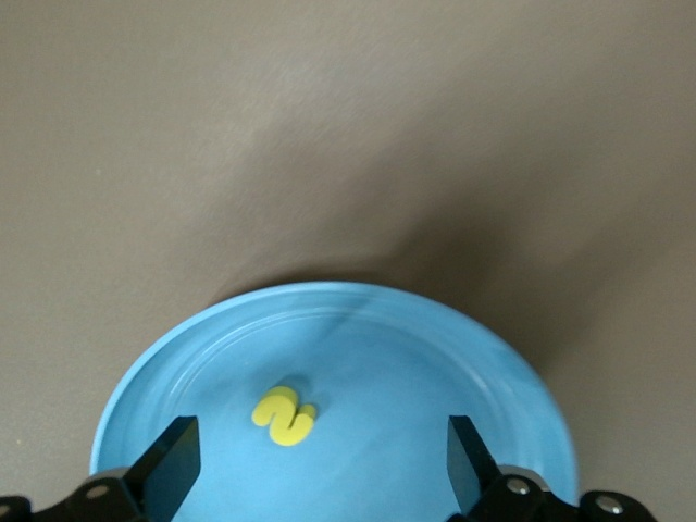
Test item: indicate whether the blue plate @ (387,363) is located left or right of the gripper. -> Right.
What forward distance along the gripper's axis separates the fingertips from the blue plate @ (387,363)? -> About 0.6 in.
